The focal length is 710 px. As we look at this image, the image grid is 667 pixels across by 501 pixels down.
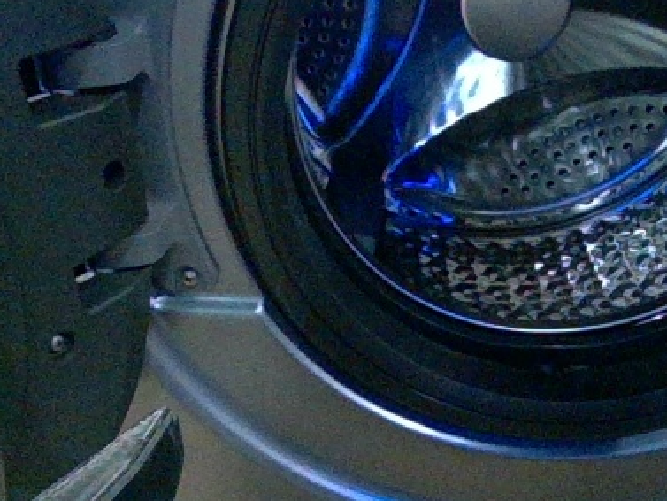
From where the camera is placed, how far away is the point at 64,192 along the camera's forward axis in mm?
275

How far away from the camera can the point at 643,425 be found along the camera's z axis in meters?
0.405

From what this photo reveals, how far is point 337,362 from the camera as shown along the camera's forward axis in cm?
39.4

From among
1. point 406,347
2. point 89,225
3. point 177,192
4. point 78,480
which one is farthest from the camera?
point 406,347

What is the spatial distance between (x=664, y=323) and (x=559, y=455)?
0.389 feet

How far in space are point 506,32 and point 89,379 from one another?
554 mm

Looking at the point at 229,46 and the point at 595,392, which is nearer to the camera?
the point at 229,46

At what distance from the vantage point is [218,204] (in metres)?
0.347

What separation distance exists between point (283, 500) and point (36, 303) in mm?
227

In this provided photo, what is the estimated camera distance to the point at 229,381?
0.398 m

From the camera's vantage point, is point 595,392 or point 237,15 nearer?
point 237,15

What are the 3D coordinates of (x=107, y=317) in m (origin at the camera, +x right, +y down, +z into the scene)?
(-0.097, 0.030, 0.313)

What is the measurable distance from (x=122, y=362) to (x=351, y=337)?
0.123 meters

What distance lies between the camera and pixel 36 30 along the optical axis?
0.251 m

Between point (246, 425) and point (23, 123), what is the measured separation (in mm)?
221

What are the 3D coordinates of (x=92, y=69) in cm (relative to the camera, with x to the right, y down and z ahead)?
(-9.1, -6.9, 28.5)

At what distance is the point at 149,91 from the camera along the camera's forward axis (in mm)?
315

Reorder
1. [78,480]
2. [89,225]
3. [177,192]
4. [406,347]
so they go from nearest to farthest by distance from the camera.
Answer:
1. [78,480]
2. [89,225]
3. [177,192]
4. [406,347]

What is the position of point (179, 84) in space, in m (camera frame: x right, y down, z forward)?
(-0.066, -0.071, 0.318)

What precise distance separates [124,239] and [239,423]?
14.2 centimetres

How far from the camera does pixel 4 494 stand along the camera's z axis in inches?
8.64

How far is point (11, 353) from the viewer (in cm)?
26.7
